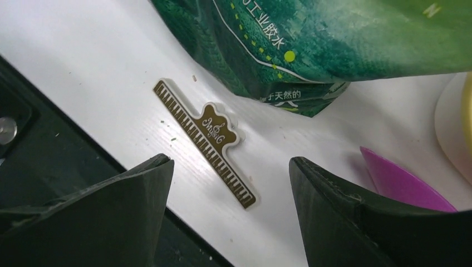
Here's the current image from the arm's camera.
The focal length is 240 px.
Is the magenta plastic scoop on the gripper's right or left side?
Right.
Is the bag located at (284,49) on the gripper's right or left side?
Right.
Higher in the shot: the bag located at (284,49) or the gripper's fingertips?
The bag located at (284,49).
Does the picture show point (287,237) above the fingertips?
No.
